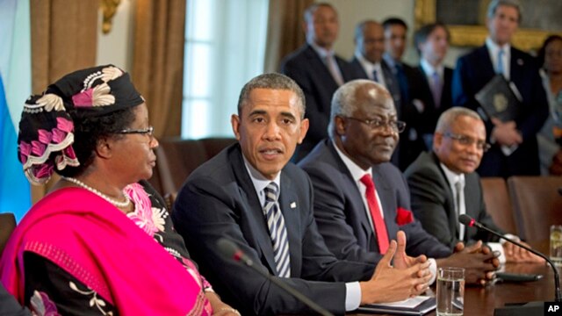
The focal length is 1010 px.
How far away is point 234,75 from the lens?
22.7ft

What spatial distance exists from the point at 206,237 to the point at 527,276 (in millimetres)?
1229

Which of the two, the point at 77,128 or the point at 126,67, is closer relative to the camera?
the point at 77,128

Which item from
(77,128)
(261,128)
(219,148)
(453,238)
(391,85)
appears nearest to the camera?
(77,128)

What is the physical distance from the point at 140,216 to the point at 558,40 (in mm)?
5422

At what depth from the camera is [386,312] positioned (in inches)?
116

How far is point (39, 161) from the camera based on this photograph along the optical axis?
246 centimetres

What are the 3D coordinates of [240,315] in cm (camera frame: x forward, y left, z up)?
(276, 11, -43)

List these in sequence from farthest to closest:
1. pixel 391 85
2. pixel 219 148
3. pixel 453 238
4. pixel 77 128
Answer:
pixel 391 85
pixel 219 148
pixel 453 238
pixel 77 128

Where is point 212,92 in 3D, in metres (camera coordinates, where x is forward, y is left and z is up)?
(6.75, 0.46, 0.44)

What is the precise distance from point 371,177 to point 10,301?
2037 mm

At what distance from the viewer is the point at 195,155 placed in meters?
5.23

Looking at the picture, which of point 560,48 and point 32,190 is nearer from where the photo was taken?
point 32,190

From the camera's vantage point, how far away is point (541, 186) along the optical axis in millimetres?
5344

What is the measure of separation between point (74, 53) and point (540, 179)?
252cm

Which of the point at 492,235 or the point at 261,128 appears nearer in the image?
the point at 261,128

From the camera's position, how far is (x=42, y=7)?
15.7 feet

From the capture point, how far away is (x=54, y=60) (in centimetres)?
489

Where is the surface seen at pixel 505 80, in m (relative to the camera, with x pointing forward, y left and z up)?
(6.68, -1.49, 0.52)

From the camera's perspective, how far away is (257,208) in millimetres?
3182

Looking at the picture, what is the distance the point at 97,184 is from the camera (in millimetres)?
2596

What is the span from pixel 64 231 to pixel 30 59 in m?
2.60

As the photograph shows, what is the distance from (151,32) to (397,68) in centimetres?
208
